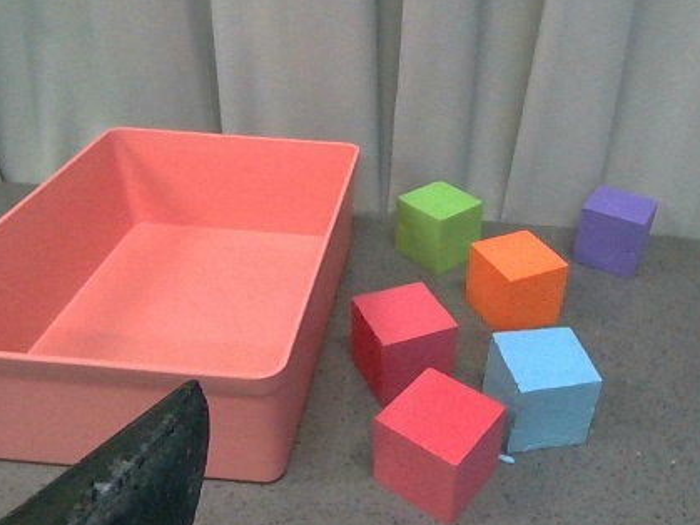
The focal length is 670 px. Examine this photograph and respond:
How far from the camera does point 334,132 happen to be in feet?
2.342

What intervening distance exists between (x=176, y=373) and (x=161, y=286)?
26.3 cm

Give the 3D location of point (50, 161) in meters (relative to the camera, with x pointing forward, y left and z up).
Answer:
(0.811, 0.343, 0.116)

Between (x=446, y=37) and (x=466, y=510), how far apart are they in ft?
1.409

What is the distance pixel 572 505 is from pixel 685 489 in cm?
8.1

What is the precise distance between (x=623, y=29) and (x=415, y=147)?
23.1 cm

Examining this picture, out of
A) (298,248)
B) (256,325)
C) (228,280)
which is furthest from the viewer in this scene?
(298,248)

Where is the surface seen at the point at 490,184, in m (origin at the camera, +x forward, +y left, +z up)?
(0.734, -0.157, 0.086)

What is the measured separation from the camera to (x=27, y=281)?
542mm

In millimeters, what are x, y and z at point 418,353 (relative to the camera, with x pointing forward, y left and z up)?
(473, -50, -65)

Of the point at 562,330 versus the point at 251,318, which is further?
the point at 251,318

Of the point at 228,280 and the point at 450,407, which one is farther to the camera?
the point at 228,280

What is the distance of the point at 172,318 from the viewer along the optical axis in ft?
1.912

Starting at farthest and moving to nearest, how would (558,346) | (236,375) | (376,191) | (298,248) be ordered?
1. (376,191)
2. (298,248)
3. (558,346)
4. (236,375)

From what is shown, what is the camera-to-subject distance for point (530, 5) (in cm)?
63.5

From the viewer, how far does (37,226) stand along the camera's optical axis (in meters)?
0.553

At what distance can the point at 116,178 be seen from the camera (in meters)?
0.676

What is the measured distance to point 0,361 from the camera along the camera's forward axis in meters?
0.389

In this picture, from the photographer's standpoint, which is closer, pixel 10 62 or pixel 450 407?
pixel 450 407

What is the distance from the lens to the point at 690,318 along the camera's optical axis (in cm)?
57.6

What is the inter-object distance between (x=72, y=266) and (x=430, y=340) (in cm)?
33.0

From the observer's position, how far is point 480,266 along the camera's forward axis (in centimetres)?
56.2

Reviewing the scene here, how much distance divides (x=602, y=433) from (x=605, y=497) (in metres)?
0.059
